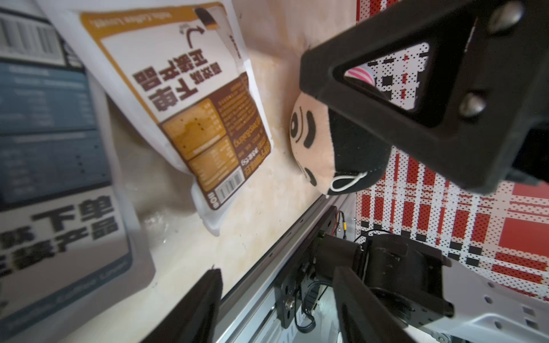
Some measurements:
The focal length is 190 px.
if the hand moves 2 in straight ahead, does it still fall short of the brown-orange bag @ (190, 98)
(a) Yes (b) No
b
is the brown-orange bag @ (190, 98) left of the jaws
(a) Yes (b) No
a
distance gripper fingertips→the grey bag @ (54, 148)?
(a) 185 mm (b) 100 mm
b
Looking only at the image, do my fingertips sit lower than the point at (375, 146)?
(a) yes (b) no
a
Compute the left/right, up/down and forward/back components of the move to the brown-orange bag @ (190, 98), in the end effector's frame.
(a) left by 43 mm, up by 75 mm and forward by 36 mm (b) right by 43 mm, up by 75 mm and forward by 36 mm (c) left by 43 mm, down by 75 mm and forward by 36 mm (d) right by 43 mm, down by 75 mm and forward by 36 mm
a
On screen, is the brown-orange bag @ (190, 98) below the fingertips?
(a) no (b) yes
a
